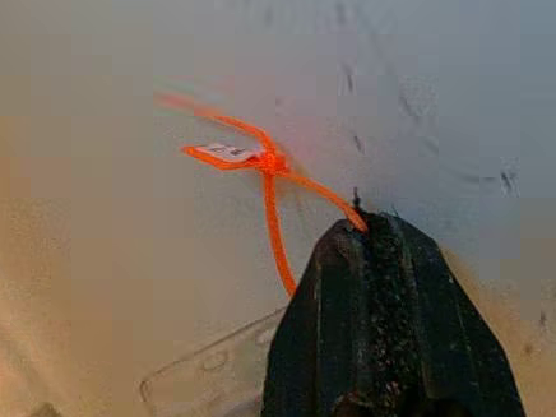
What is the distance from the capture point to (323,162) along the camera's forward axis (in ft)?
0.360

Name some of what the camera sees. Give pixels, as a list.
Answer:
- clear plastic tag (216, 395)
- thin orange tie (270, 165)

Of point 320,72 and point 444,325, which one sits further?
point 320,72

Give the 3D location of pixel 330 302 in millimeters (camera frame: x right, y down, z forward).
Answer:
(8, 14, 78)

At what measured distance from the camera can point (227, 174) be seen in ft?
0.375

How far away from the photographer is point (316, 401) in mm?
67

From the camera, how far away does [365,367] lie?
0.069 meters

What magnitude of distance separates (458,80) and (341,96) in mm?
23

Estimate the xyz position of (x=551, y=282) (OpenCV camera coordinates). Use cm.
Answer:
(5.2, 1.4, 9.5)

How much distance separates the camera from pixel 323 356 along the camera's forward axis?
7.1 cm

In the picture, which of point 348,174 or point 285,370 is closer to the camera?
point 285,370

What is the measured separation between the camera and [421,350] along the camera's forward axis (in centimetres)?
7.0

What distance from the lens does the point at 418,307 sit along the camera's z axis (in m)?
0.075

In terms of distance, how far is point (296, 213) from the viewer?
0.111 m

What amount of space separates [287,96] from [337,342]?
5.4 cm

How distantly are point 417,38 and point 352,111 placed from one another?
2.0cm
